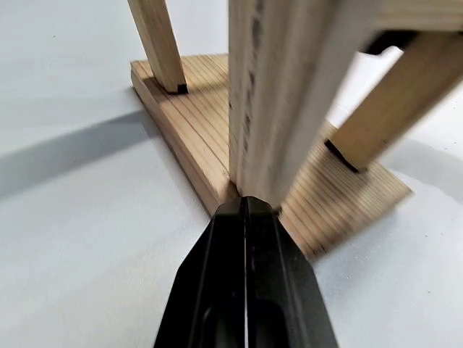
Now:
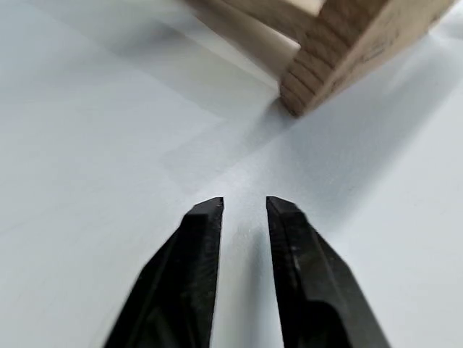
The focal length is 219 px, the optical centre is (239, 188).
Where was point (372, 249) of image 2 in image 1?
out of view
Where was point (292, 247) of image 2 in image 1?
on the gripper
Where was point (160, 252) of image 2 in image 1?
on the gripper
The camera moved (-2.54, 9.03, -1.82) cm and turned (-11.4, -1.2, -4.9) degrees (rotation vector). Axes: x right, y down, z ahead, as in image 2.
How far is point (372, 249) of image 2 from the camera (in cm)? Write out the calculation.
In image 1: out of view, so can't triangulate
Depth ≈ 11.5 cm
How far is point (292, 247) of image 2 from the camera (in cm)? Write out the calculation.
In image 1: it moves with the camera, so can't triangulate
Depth ≈ 6.3 cm
